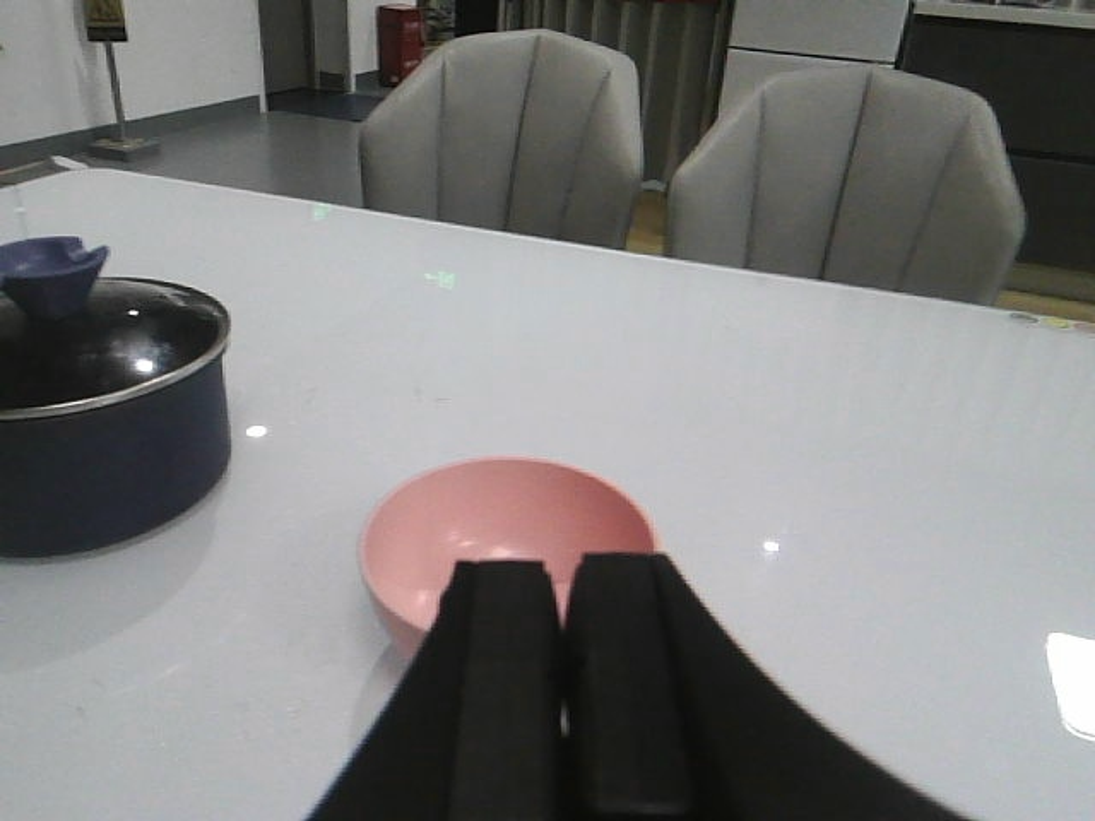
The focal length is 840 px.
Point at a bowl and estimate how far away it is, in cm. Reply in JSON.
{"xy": [481, 508], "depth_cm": 43.4}
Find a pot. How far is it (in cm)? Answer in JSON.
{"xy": [112, 377], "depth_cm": 41.9}
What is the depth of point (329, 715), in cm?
35.9
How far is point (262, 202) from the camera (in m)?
1.006
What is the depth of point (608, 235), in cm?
129.5
